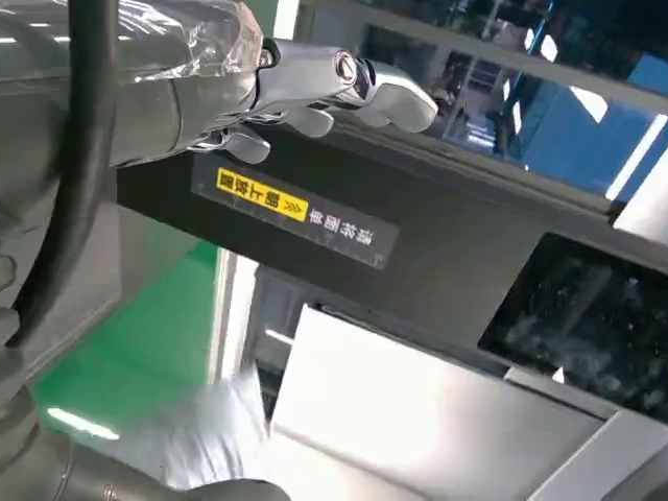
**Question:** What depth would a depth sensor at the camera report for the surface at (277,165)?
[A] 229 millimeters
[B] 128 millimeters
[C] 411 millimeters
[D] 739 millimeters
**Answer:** C

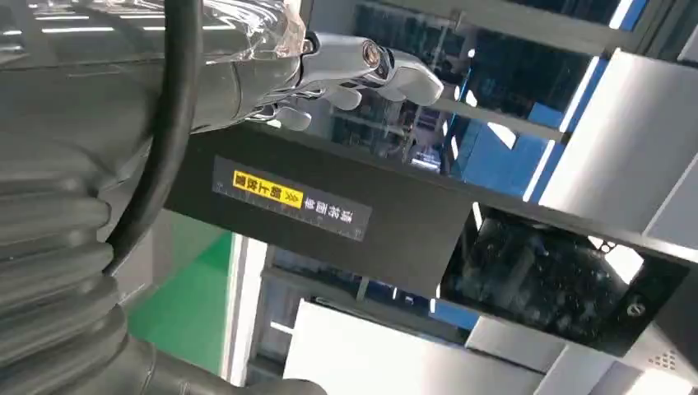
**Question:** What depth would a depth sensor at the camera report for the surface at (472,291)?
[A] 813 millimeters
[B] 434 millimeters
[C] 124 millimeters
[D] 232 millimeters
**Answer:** B

